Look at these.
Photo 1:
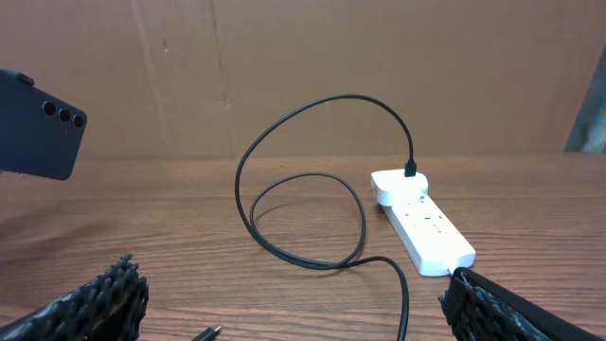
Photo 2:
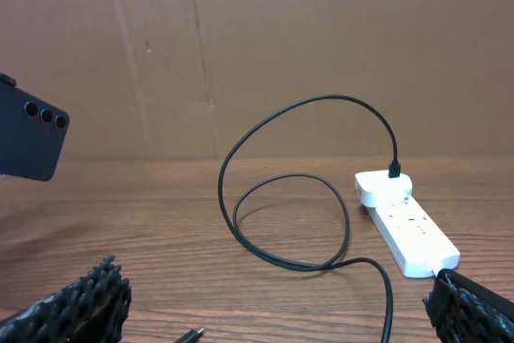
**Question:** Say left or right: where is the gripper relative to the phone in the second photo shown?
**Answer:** right

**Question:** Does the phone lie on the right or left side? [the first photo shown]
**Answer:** left

